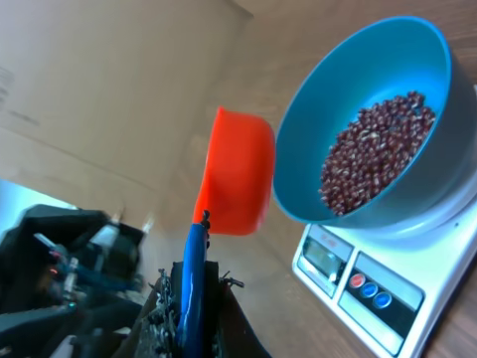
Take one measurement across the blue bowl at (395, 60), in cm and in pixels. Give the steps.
True size ≈ 15.9 cm
Opposite edges: (285, 114), (476, 129)
Size in the image = √((476 − 285)² + (129 − 114)²) = 192 px
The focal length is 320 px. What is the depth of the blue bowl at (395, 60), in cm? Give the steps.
Depth = focal length × true size ÷ size in the image = 320 × 15.9 ÷ 192 = 26.5 cm
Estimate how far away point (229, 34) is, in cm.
97.5
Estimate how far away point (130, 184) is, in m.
1.068
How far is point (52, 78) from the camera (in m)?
0.899
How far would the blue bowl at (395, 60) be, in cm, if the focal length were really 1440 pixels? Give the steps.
Depth = focal length × true size ÷ size in the image = 1440 × 15.9 ÷ 192 = 119.2 cm
